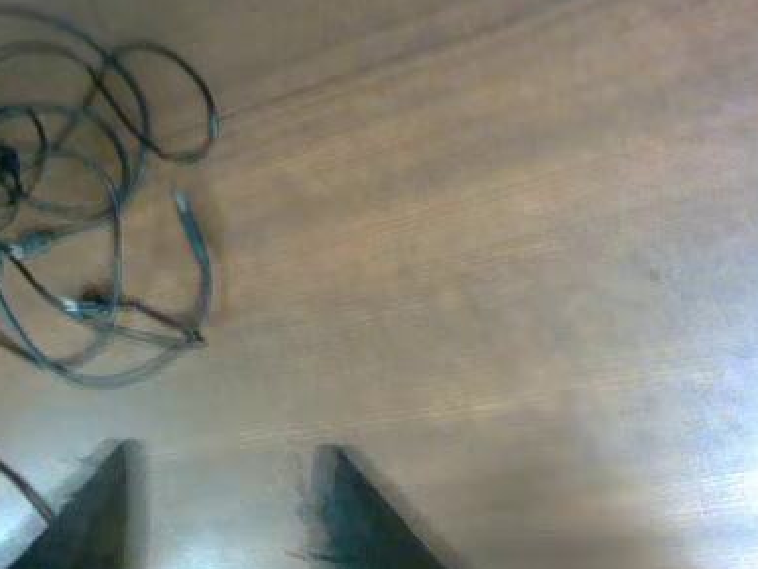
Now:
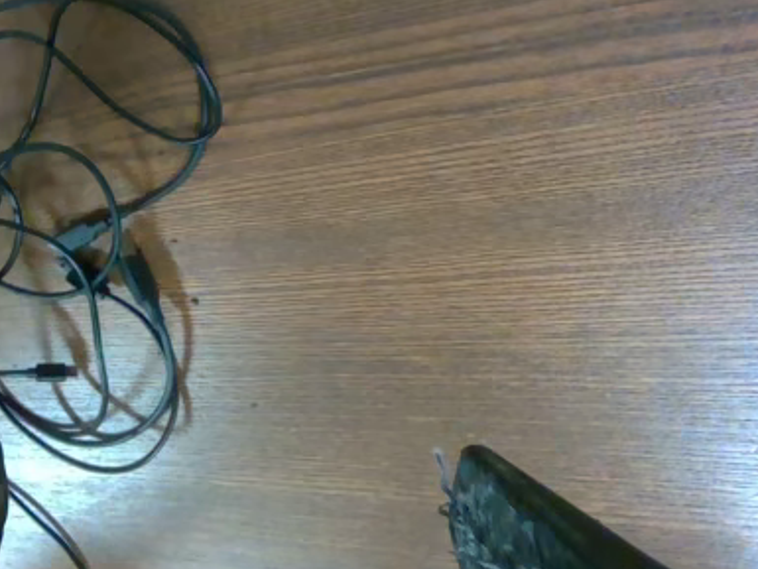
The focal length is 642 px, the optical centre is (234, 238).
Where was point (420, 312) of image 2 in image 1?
[294, 277]
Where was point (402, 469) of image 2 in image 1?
[300, 408]
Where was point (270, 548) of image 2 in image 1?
[212, 505]
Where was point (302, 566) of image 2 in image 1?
[237, 515]
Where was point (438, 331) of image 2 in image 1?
[308, 289]
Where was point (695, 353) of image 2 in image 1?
[477, 269]
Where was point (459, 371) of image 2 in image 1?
[327, 317]
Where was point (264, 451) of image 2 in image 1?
[198, 417]
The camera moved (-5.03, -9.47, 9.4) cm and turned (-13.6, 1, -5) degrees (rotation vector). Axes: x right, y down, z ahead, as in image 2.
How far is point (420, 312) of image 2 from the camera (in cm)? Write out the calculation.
Match in image 1: (294, 277)
Lens distortion: small
Without the rotation = (294, 277) rotated by (13.6, -1, 5) degrees = (286, 128)
Disparity in y = 128 - 312 = -184 px
Pixels from centre = 128 - 238 = -110 px
Depth = (focal length × move down - pixels from centre × move ahead) / disparity = (642 × (-9.47) - (-110) × 9.4) / (-184) = (-6079.74 - (-1034)) / (-184) = -5045.74 / (-184) = 27.4 cm
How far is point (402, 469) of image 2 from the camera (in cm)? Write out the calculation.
Match in image 1: (300, 408)
Lens distortion: small
Without the rotation = (300, 408) rotated by (13.6, -1, 5) degrees = (279, 256)
Disparity in y = 256 - 469 = -213 px
Pixels from centre = 256 - 238 = 18 px
Depth = (focal length × move down - pixels from centre × move ahead) / disparity = (642 × (-9.47) - 18 × 9.4) / (-213) = (-6079.74 - 169.2) / (-213) = -6248.94 / (-213) = 29.3 cm
